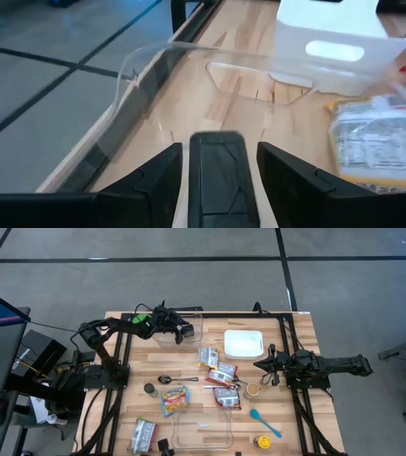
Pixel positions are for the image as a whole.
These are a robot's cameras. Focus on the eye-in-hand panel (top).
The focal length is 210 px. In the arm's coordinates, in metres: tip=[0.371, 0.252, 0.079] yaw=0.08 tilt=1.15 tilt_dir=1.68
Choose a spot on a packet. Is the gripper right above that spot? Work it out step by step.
Packet: at (372, 137)
Going straight down, the gripper lands at: (223, 151)
Error right in the image: about 0.127 m
Error up in the image: about 0.045 m
Image right, in the arm's axes = (cos(yaw), sin(yaw)) = (cos(0.08), sin(0.08)) = (0.997, 0.080)
Image up, in the arm's axes = (-sin(yaw), cos(yaw)) = (-0.080, 0.997)
Move = error right * image right + error up * image up = 0.127 * (0.997, 0.080) + 0.045 * (-0.080, 0.997) = (0.123, 0.055) m
New position = tip + move = (0.371, 0.252) + (0.123, 0.055) = (0.494, 0.307) m
Length of the move = sqrt(0.123^2 + 0.055^2) = 0.135 m
Lined up (within 0.02 m)? 0.135 >= 0.02, so no
